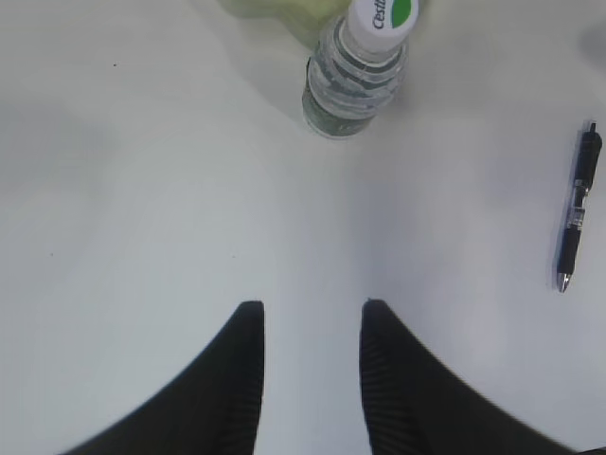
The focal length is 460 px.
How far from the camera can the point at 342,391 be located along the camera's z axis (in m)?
0.387

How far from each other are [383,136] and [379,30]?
0.183 m

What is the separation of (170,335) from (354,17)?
0.282 meters

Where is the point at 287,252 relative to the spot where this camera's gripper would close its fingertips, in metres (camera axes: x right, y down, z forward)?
(-0.016, -0.001, 0.270)

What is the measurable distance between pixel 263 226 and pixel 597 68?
12.71 inches

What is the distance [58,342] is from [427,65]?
38.3 cm

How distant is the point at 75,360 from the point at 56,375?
0.019 meters

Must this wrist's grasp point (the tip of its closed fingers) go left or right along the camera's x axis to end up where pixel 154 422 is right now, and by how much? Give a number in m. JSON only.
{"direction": "left", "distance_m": 0.024}

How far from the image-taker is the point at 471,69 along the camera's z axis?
1.334 feet

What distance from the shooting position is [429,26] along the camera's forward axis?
1.334 ft

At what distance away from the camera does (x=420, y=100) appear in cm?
40.3

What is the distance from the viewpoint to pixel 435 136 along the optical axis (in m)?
0.402

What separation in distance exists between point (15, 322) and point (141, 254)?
11.2 centimetres

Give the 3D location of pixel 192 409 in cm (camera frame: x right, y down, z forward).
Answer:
(-1.7, 3.0, 7.2)

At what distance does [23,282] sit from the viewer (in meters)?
0.378

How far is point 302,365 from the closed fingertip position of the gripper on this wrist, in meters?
0.282

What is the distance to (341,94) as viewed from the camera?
11.32 inches

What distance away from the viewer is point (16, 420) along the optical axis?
373 millimetres

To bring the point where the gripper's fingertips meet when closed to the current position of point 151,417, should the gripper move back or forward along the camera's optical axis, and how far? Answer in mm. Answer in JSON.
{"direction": "back", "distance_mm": 50}

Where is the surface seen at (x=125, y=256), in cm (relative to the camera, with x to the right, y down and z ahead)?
(-14.6, 3.6, 38.3)

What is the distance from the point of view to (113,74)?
15.34 inches

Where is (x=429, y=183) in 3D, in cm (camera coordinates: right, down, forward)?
(10.8, -2.5, 40.0)
